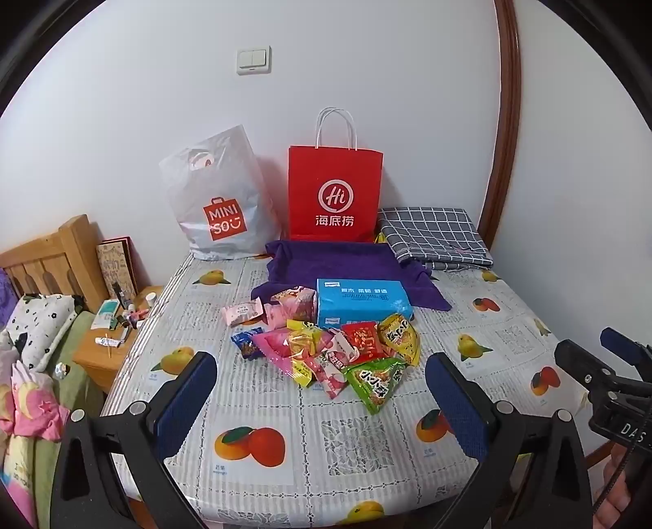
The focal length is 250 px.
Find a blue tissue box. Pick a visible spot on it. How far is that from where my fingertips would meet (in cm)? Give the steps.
Where the fingertips would meet: at (319, 347), depth: about 13.1 cm
Blue tissue box: at (345, 300), depth: about 39.0 cm
Ahead = object depth - fingertip depth = 39.0 - 13.1 = 25.9 cm
Right of the fingertips: about 3.9 cm
Down from the fingertips: about -0.7 cm
Distance = sqrt(ahead^2 + right^2 + down^2) = sqrt(25.9^2 + 3.9^2 + (-0.7)^2) = 26.2 cm
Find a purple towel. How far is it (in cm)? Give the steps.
Pixel: (300, 263)
Opposite edges: (268, 270), (429, 277)
Span in pixels = sqrt((429 - 268)^2 + (277 - 270)^2) = 161 px
Real span: about 34.4 cm
Distance = focal length * real span / span in pixels = 250 * 34.4 / 161 = 53.4 cm
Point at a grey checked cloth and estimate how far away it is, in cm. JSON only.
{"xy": [442, 237], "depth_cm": 66.3}
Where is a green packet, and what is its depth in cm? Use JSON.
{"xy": [374, 379], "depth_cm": 28.6}
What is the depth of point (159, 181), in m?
0.582
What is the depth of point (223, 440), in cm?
23.4
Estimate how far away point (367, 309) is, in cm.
38.0
